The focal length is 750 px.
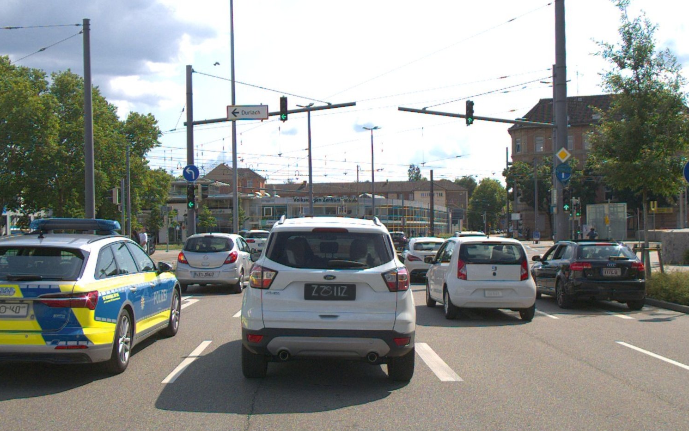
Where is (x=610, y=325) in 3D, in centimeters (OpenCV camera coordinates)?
(454, 179, 1291)

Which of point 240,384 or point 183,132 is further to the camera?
point 183,132

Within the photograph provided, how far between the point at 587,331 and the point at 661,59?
10661 mm

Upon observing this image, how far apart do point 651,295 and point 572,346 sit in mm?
5703

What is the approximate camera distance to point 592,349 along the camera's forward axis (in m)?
10.2

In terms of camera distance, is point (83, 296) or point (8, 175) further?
point (8, 175)

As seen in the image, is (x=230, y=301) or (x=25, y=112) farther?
(x=25, y=112)

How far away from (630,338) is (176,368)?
6802 mm

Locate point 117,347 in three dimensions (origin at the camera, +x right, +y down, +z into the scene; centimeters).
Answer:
(-233, 129, 755)

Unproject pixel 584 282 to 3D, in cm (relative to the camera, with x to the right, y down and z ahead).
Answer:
(494, 132, 1556)

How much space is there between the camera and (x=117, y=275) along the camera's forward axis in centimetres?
771

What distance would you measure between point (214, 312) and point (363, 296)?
7.66m

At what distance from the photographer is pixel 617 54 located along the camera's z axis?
1992 cm

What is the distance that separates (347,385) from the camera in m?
7.36

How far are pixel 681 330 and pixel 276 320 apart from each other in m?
8.05

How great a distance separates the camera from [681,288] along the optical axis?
653 inches

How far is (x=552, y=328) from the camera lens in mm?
12509

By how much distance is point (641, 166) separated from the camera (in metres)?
19.1

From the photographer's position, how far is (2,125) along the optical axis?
75.2 meters

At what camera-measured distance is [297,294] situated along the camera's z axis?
23.0 ft

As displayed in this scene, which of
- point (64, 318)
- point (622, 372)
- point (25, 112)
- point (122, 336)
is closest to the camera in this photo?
point (64, 318)

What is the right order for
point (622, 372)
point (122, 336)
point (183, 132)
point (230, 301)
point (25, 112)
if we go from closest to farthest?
point (122, 336), point (622, 372), point (230, 301), point (183, 132), point (25, 112)

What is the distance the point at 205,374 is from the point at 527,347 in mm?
4665
